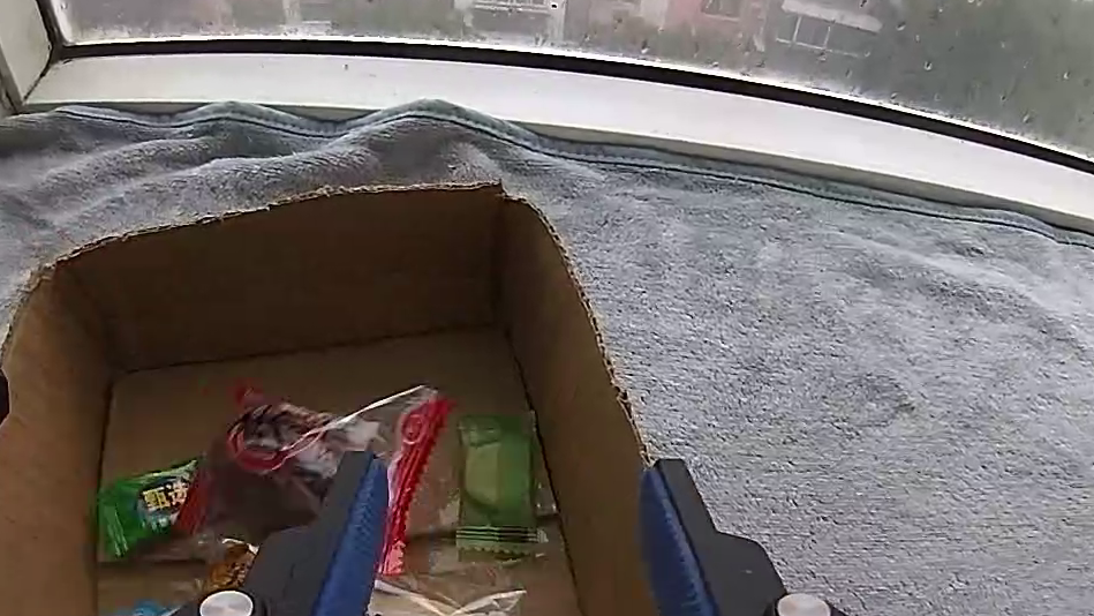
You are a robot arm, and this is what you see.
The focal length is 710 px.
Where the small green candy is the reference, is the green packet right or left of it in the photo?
right
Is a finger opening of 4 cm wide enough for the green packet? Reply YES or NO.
YES
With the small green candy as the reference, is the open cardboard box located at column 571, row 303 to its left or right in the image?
right
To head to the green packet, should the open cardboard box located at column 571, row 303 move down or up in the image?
down
